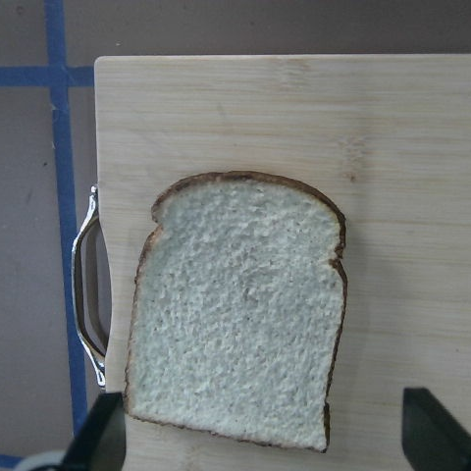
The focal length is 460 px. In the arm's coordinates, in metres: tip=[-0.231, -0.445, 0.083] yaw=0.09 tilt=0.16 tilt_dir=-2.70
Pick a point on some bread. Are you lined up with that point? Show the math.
Bread: pixel (240, 280)
Spot straight below the gripper: (270, 339)
Offset right in the picture: about -0.014 m
Offset up in the picture: about 0.029 m
Picture right, in the arm's axes = (cos(yaw), sin(yaw)) = (cos(0.09), sin(0.09)) = (0.996, 0.090)
Picture up, in the arm's axes = (-sin(yaw), cos(yaw)) = (-0.090, 0.996)
Move = offset right * picture right + offset up * picture up = -0.014 * (0.996, 0.090) + 0.029 * (-0.090, 0.996) = (-0.017, 0.028) m
Goal = tip + move = (-0.231, -0.445) + (-0.017, 0.028) = (-0.248, -0.417) m
Length of the move = sqrt((-0.017)^2 + 0.028^2) = 0.033 m
Lined up (within 0.02 m)? 0.033 >= 0.02, so no
